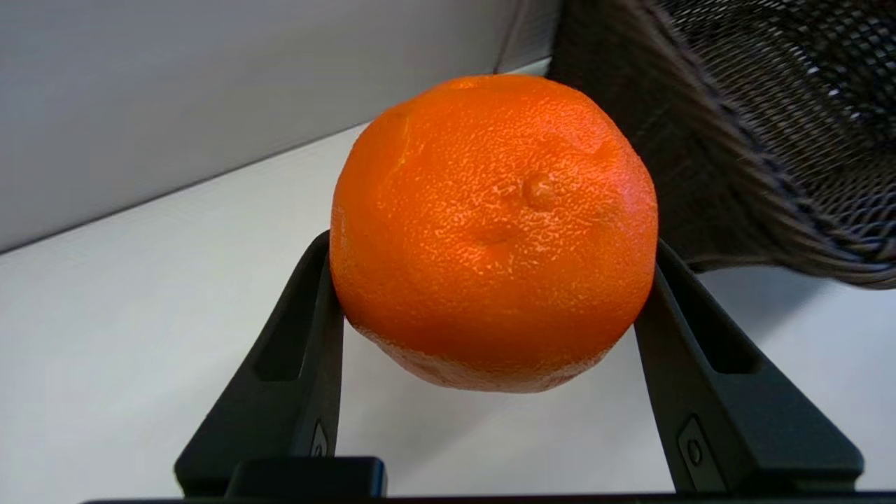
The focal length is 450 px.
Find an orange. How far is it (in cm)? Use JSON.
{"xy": [494, 230], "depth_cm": 7.5}
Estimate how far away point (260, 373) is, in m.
0.082
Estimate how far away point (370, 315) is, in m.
0.084
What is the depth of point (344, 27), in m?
0.193
